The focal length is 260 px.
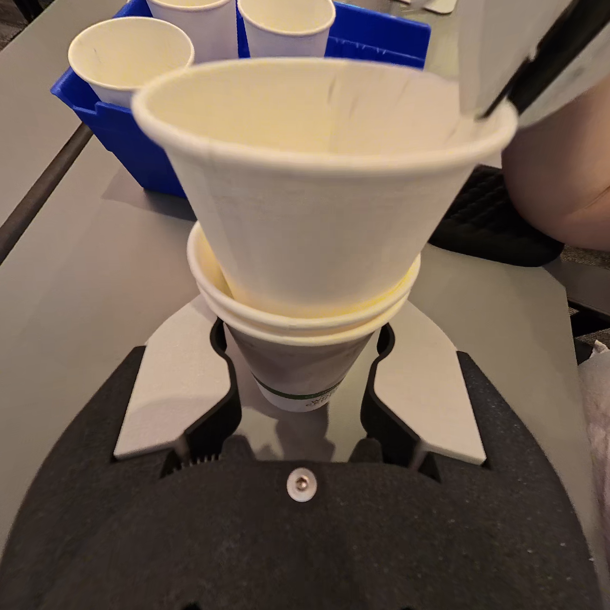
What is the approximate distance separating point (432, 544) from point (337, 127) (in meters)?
0.12

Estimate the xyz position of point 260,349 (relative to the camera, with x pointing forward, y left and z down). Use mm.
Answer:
(92, 16, 16)

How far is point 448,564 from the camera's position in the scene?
0.133 ft

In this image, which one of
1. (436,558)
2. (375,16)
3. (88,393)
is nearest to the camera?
(436,558)

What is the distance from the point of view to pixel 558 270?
0.30 m

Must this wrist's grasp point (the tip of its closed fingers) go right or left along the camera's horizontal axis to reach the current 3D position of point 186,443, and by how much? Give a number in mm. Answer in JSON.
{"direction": "left", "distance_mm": 28}

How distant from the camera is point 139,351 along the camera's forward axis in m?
0.08

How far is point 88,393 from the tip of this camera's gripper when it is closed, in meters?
0.21

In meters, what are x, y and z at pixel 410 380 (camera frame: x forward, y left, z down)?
(0.077, -0.032, 0.023)

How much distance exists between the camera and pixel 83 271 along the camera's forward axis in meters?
0.25

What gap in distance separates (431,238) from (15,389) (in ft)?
1.37

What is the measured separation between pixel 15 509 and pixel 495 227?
1.631 feet

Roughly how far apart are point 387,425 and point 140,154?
0.950 ft

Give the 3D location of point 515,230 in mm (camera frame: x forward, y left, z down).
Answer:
(288, -237, -84)

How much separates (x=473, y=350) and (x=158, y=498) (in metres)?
0.29

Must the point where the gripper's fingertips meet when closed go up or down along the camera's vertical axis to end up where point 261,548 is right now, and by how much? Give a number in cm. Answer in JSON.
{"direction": "down", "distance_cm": 4.7}

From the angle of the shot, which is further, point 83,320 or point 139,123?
point 83,320

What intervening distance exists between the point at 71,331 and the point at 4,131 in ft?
0.91

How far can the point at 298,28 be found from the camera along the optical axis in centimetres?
26.9

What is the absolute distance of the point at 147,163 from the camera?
24.1 cm

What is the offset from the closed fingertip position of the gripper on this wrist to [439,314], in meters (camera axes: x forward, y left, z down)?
(0.123, -0.142, 0.018)

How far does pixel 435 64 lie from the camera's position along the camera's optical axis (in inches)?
16.39

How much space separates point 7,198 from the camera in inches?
10.66

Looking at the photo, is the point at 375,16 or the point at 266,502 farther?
the point at 375,16

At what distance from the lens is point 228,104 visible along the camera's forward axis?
0.09 metres

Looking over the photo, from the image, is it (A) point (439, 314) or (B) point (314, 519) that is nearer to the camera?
(B) point (314, 519)

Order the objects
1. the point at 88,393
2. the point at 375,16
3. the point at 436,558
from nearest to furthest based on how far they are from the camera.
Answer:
the point at 436,558 < the point at 88,393 < the point at 375,16
